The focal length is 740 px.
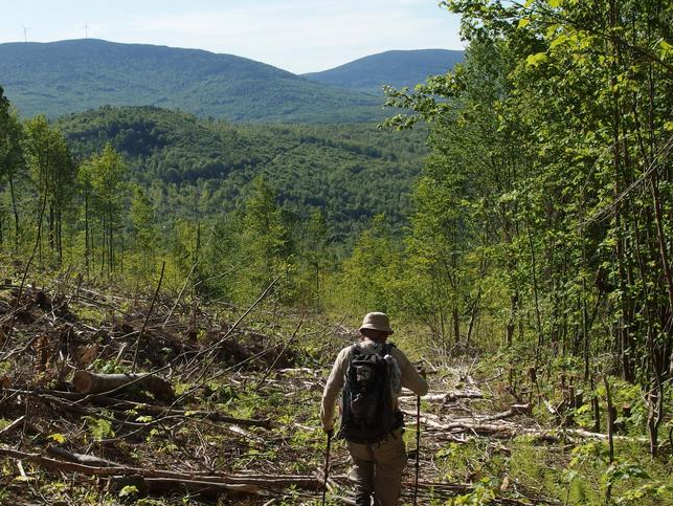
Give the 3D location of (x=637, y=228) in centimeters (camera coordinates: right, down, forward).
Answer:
(375, -30, 962)

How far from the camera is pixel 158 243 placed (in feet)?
184

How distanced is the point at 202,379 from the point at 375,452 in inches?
183

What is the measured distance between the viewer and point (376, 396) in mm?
6017

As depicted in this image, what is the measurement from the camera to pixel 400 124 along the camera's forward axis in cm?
1899

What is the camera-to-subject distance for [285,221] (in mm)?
56358

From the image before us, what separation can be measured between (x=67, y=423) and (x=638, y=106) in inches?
313

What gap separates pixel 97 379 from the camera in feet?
28.9

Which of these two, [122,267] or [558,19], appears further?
[122,267]

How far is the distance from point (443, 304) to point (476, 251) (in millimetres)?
7426

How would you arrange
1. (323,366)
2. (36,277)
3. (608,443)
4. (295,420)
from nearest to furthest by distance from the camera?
1. (608,443)
2. (295,420)
3. (323,366)
4. (36,277)

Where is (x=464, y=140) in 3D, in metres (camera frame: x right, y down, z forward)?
(4.02, -3.55, 23.94)

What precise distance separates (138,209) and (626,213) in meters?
40.7

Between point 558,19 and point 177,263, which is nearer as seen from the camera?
point 558,19

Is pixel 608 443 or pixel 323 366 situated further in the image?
pixel 323 366

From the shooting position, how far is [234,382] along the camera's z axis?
471 inches

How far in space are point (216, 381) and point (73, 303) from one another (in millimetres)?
3831

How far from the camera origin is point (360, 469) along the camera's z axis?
636 cm

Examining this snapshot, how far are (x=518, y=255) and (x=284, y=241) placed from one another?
29.6 m

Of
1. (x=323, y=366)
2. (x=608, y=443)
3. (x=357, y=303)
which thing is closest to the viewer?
(x=608, y=443)

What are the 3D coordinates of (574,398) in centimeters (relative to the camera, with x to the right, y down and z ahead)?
(354, 219, 1140)

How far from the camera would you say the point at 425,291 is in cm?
3404

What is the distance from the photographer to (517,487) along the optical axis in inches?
326
